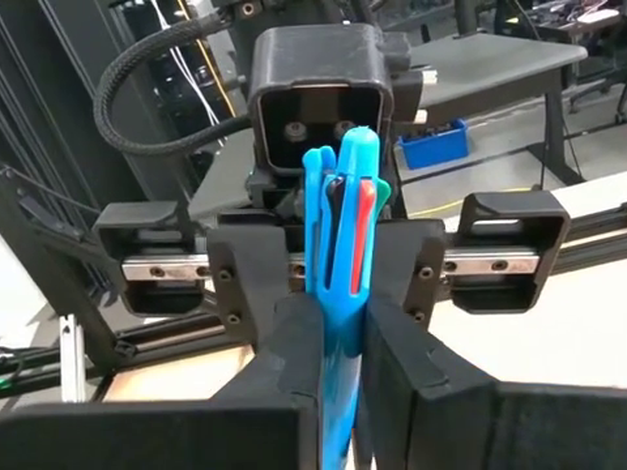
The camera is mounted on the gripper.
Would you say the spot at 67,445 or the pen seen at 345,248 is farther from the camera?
the pen seen at 345,248
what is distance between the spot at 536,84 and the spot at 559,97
1945 mm
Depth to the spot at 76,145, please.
2303 mm
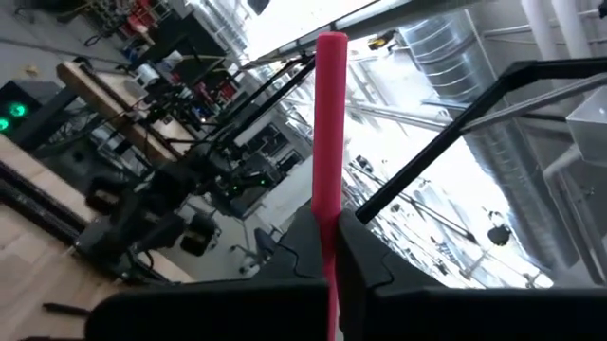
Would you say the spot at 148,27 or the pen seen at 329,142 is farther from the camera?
the spot at 148,27
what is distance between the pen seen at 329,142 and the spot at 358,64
4647 mm
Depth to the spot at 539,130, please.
2719 mm
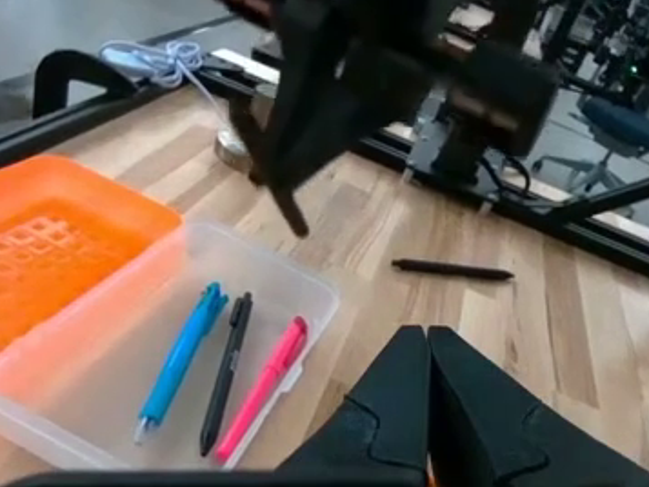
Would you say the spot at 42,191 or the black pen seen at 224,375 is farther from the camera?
the spot at 42,191
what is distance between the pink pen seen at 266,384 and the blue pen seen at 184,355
56 mm
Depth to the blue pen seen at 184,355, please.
379 mm
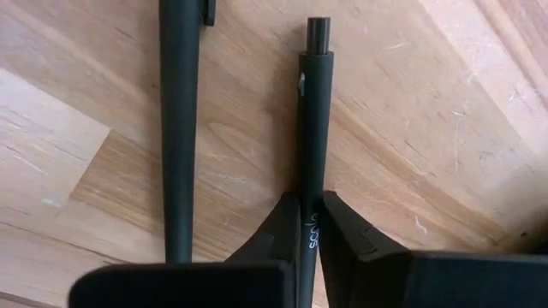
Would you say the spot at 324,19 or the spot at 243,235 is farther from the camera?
the spot at 243,235
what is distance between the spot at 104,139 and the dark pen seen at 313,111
59 mm
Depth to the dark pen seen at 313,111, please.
76 mm
